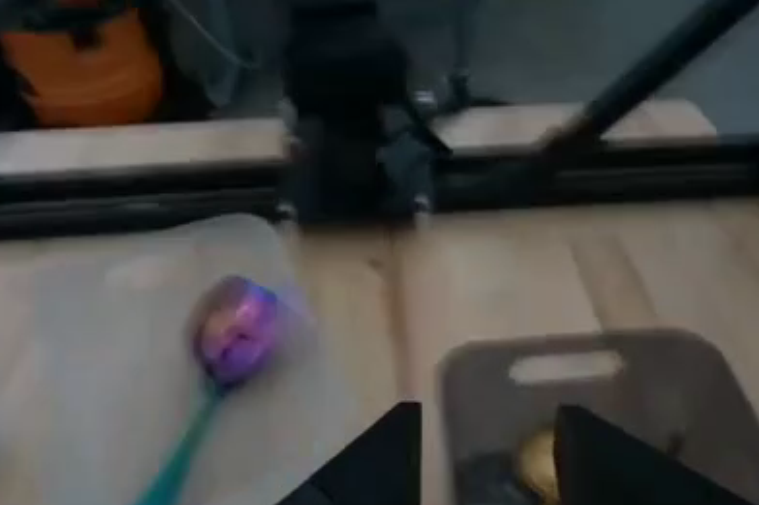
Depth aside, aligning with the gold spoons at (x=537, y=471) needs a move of 4.0 centimeters right and 12.8 centimeters down.
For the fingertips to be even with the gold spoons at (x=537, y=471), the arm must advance 19.2 centimeters.
